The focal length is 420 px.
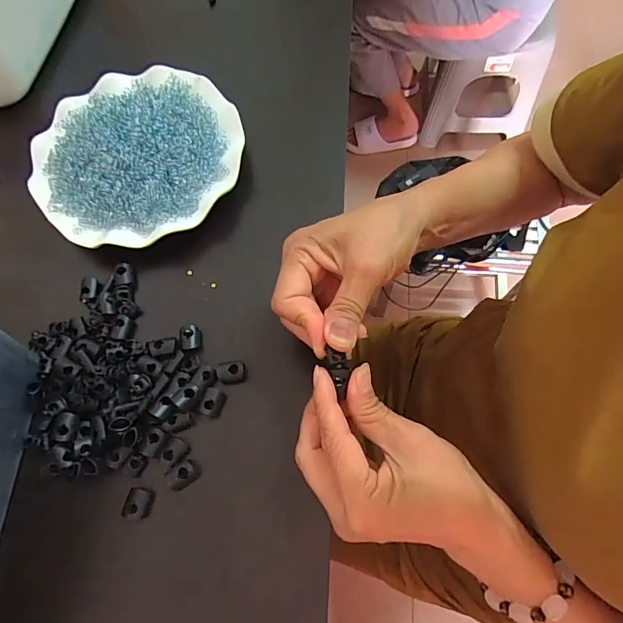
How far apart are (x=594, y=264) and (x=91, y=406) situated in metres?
0.332

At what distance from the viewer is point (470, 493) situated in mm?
227

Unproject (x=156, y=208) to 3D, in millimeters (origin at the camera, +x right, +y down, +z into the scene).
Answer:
(-127, -83, 346)

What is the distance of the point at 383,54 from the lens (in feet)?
3.333

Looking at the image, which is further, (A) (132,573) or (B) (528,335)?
(A) (132,573)

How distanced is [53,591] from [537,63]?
129.6 centimetres

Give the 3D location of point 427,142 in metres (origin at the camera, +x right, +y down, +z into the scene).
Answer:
(0.327, -0.476, 1.218)

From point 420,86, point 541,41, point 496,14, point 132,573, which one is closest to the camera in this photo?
point 132,573

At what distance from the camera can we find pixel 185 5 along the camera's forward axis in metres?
0.469

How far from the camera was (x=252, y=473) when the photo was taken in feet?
0.958

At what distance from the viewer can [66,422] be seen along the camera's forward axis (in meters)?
0.297

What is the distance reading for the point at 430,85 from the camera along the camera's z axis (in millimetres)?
1339

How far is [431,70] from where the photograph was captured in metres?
1.276

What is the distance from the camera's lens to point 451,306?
3.538ft

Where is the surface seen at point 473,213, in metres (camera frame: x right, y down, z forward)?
(0.126, -0.075, 0.333)

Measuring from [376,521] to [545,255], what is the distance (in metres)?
0.202

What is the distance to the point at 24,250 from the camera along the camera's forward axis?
1.202 ft

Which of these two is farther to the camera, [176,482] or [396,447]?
[176,482]

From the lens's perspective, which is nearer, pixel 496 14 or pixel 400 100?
pixel 496 14

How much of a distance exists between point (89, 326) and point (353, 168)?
1053 mm

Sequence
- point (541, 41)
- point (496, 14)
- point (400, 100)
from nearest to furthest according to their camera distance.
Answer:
point (496, 14) < point (541, 41) < point (400, 100)

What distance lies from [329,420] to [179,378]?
13.2cm
